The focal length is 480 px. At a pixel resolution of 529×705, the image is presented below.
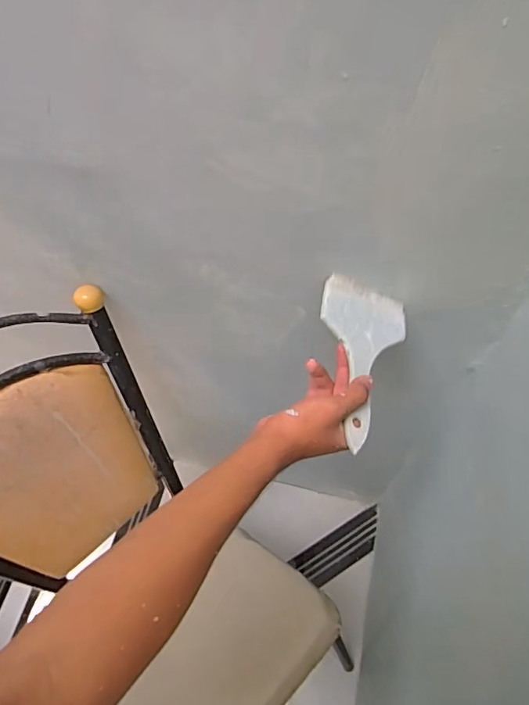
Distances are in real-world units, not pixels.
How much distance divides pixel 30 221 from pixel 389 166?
0.437 metres

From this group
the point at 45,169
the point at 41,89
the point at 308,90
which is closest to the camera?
the point at 308,90

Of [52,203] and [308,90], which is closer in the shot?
[308,90]

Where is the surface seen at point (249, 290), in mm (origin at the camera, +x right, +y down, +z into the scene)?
(-19, -78, 608)

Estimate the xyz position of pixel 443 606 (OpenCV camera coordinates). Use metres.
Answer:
(0.421, 0.599, 1.141)

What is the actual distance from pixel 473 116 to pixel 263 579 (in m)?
0.753

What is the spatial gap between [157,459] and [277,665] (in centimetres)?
37.9

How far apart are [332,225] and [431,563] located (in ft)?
3.425

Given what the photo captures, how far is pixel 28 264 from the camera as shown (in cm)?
70.4

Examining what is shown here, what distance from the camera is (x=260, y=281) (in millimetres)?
584

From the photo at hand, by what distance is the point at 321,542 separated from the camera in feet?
4.297

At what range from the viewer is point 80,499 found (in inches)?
30.64

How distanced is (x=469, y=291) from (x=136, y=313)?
0.467m

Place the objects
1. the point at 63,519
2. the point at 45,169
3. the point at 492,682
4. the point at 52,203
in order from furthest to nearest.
1. the point at 492,682
2. the point at 63,519
3. the point at 52,203
4. the point at 45,169

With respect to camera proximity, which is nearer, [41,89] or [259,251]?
[41,89]

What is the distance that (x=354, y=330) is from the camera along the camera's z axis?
20.60 inches

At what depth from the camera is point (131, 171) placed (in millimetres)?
458

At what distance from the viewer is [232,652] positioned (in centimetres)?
76.6

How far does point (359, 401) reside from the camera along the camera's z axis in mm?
473

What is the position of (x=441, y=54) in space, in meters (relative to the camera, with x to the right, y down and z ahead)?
(0.114, -0.193, 0.313)

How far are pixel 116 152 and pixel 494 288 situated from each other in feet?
1.297

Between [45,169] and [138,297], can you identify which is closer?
[45,169]

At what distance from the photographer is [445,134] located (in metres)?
0.360
